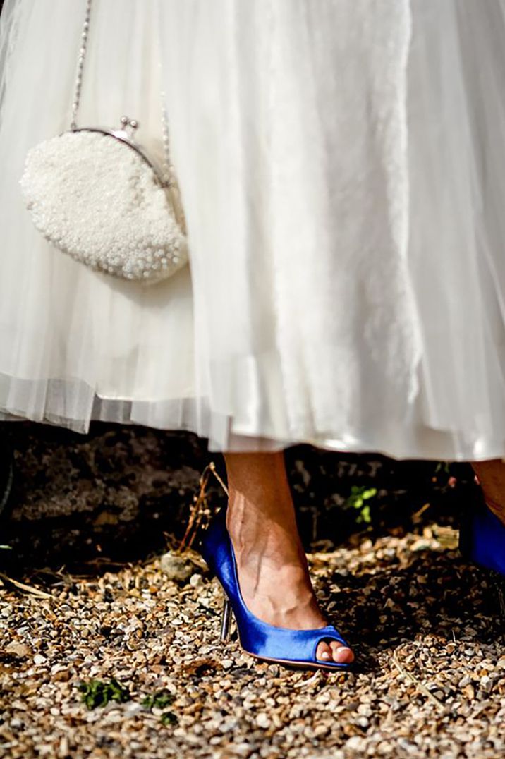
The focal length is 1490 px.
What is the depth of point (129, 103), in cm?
142.5
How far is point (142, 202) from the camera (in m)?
1.38
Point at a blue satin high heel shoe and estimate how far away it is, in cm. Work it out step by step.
Location: (250, 623)
Edge pixels: (199, 544), (310, 669)
Apparent size = √((310 - 199)² + (669 - 544)²) = 167 px
Actual size ≈ 17.0 cm
Depth = focal length × actual size / apparent size = 1490 × 17.0 / 167 = 151.7 cm
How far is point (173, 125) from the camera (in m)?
1.39
